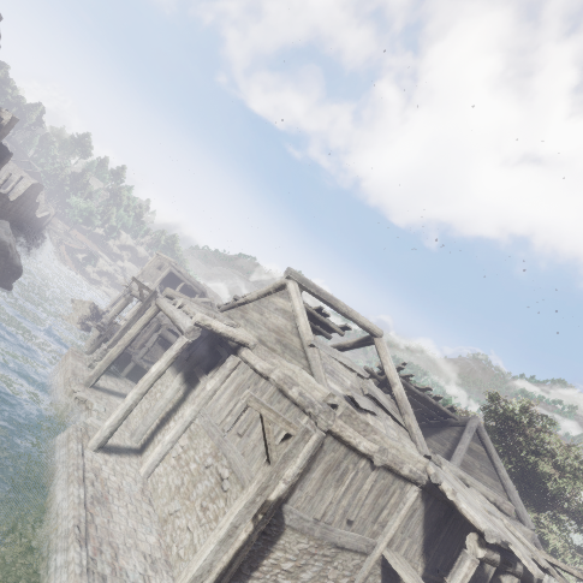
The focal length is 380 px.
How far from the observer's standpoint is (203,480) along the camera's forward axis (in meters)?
10.7

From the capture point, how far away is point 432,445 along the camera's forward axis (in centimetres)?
2187

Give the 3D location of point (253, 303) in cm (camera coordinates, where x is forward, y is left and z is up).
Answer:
(1514, 158, -51)

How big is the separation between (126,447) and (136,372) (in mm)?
12115

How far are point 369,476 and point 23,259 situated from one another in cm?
4521

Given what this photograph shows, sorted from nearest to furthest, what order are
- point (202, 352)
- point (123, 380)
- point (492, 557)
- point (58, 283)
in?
point (492, 557)
point (202, 352)
point (123, 380)
point (58, 283)

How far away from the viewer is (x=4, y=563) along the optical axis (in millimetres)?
7155

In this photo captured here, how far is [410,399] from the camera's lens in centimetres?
2020

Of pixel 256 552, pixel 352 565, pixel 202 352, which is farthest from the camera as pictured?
pixel 202 352

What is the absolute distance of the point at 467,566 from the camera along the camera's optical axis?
10240mm

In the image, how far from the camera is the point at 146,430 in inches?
555

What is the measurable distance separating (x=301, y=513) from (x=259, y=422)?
2.50 m

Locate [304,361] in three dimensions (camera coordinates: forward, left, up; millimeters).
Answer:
(11286, -339, -2070)

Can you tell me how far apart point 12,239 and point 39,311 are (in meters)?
7.28

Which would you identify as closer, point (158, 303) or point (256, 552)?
point (256, 552)

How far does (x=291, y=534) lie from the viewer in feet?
31.9

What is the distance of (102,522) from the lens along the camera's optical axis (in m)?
8.86

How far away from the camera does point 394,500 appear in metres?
11.8

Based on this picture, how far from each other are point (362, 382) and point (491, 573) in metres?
11.1

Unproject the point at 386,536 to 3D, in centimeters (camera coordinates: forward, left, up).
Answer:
(1175, -282, -746)

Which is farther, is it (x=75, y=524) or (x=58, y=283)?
(x=58, y=283)

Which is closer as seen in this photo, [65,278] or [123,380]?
[123,380]

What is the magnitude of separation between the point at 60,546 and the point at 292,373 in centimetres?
685
